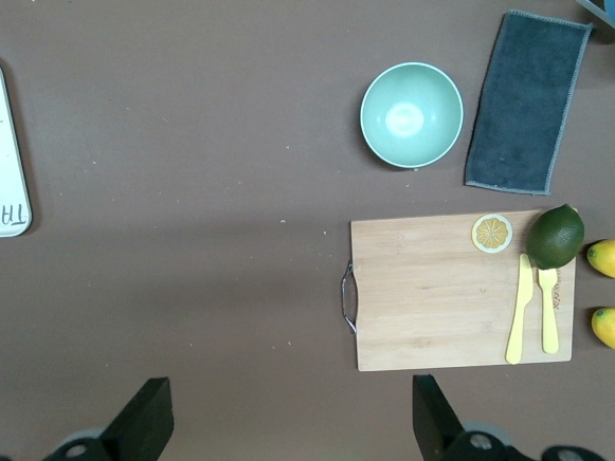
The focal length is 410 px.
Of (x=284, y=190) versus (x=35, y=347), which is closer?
(x=284, y=190)

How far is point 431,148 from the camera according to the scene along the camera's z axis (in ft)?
1.84

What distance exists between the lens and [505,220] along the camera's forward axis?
58.4cm

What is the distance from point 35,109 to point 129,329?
357 millimetres

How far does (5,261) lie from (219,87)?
431 millimetres

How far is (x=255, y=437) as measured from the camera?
672mm

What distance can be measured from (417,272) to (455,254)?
0.06 meters

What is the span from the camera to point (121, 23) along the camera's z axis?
0.58 metres

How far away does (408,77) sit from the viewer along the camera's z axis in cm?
54.8

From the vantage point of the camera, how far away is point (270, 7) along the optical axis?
56.6 centimetres

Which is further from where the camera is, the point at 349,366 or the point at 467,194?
the point at 349,366

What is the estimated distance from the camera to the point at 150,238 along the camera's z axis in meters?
0.63

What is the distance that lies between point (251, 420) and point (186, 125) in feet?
1.56

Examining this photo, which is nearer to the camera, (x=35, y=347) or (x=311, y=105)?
(x=311, y=105)

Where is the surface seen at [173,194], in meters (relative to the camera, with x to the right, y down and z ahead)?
(-0.200, -0.054, 0.616)

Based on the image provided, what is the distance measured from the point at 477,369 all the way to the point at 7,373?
75.7cm

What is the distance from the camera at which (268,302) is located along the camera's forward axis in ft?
2.08

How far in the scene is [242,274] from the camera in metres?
0.63

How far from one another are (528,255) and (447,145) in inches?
7.72

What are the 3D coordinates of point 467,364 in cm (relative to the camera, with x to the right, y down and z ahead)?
(24.8, 20.8, 62.3)

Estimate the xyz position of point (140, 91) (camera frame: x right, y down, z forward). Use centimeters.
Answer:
(-24.0, -20.0, 59.5)
